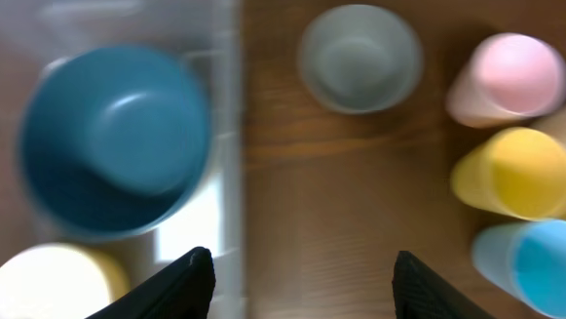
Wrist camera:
Sorting by position in the frame with the lowest in the image listed first, which of the pink cup at pixel column 510, row 84 or the light blue cup at pixel column 541, row 259 comes first? Answer: the light blue cup
Sliding the pink cup at pixel column 510, row 84 straight sideways out of the frame, which way is the shorter trip, right or left? Answer: right
If a grasp were aimed at the exact centre of this view, on which side of the gripper would the light blue cup at pixel column 541, row 259 be, right or left? Answer: right
